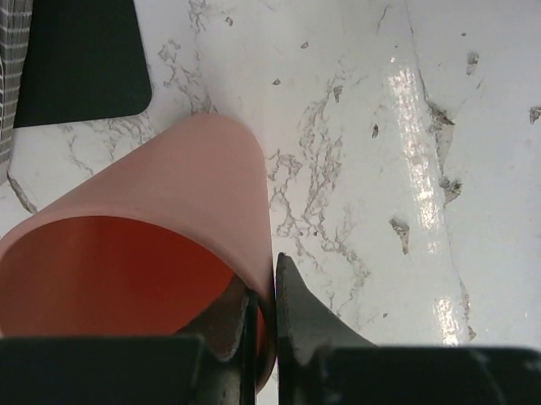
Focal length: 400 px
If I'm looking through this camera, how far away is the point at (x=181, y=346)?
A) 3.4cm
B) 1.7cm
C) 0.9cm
A) 3.4cm
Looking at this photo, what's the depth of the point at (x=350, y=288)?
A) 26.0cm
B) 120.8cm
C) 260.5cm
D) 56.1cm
A) 26.0cm
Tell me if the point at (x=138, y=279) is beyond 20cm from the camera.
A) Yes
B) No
B) No
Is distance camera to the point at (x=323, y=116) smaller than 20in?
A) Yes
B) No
A) Yes
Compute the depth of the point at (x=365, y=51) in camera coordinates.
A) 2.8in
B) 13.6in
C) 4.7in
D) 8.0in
D) 8.0in
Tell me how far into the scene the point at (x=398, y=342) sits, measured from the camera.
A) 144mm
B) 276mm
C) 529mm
B) 276mm
